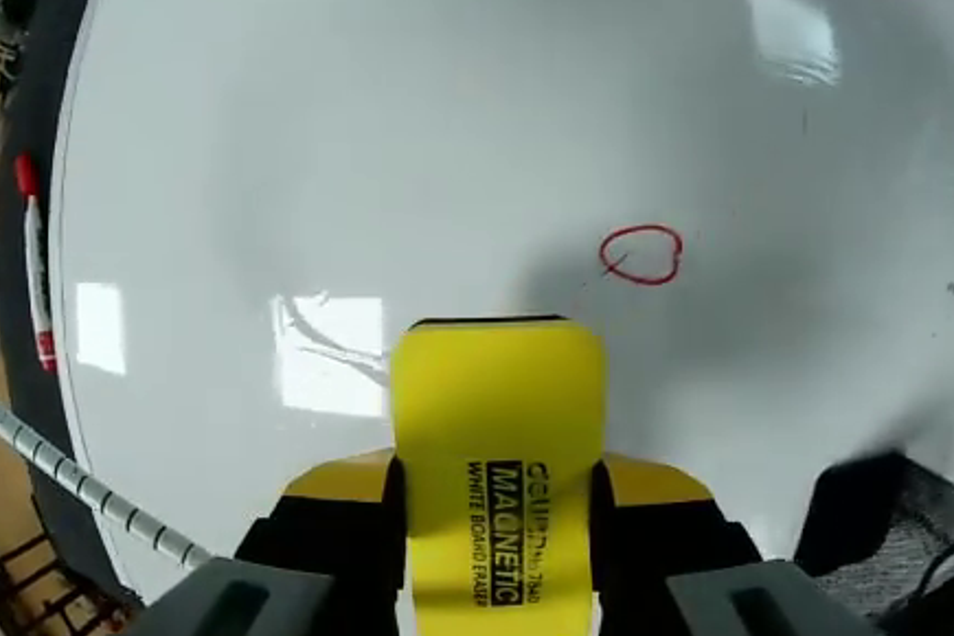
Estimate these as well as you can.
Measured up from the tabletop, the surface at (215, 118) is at 0.0 in.
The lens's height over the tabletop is 7.2 in.
